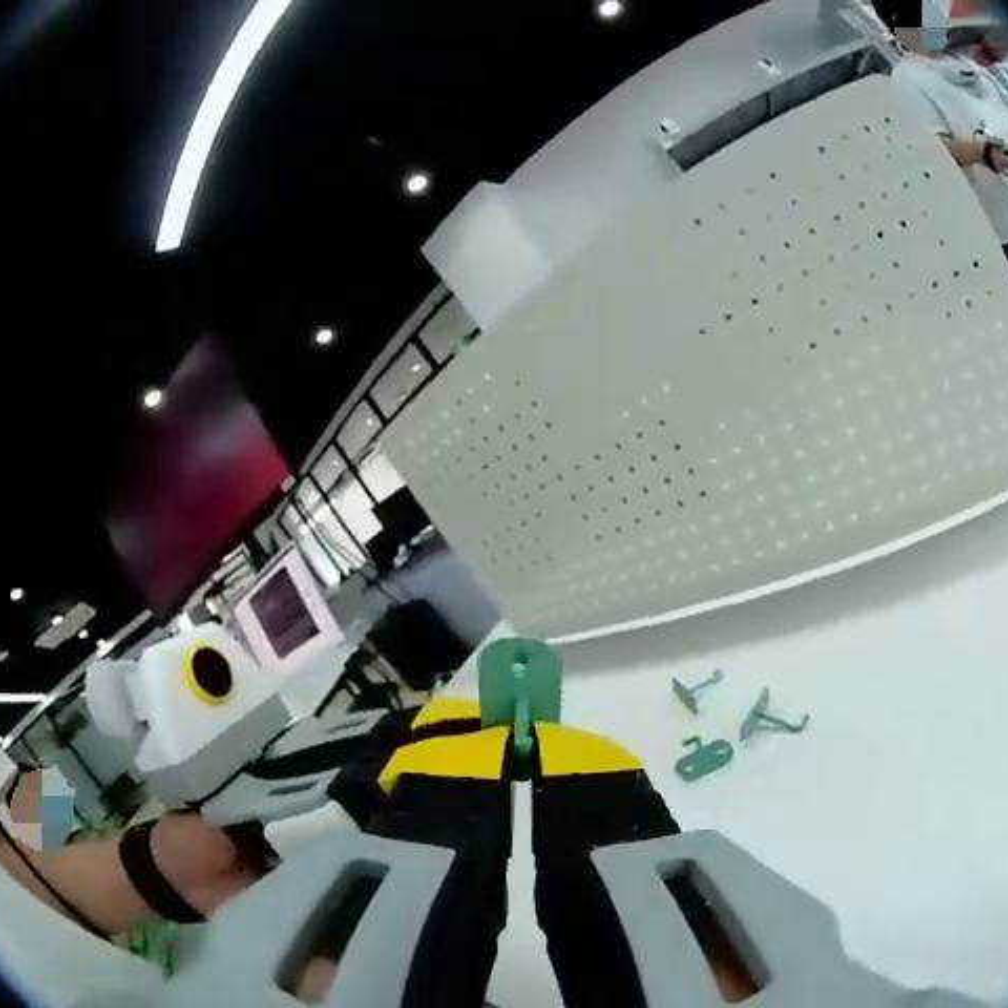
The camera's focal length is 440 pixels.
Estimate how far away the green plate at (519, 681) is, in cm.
13.5
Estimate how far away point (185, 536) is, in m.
0.705
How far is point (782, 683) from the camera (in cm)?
29.0
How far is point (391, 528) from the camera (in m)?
3.019
